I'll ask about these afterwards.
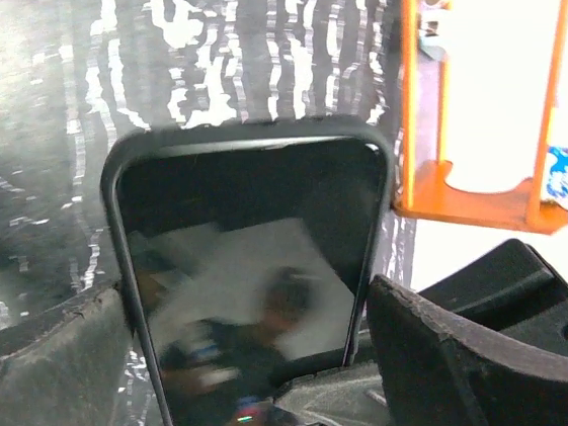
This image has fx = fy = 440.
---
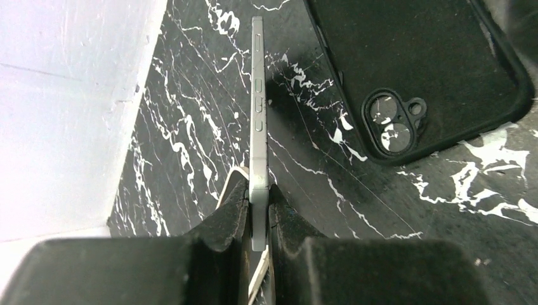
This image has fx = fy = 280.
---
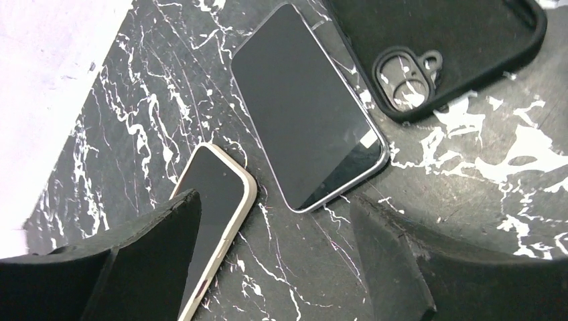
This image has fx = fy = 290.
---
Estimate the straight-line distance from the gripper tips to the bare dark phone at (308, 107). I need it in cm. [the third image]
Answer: It measures 6.8 centimetres.
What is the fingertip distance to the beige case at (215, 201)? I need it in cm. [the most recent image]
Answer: Distance is 8.8 centimetres.
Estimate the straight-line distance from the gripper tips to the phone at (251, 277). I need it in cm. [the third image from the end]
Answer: Approximately 2.1 centimetres.
